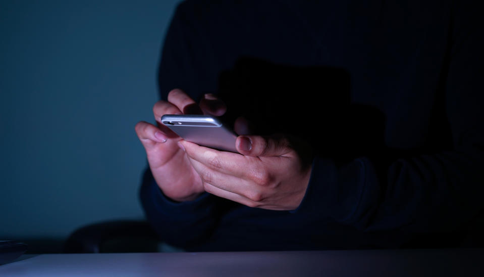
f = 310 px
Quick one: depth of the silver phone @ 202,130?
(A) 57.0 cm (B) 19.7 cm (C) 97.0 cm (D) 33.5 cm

D

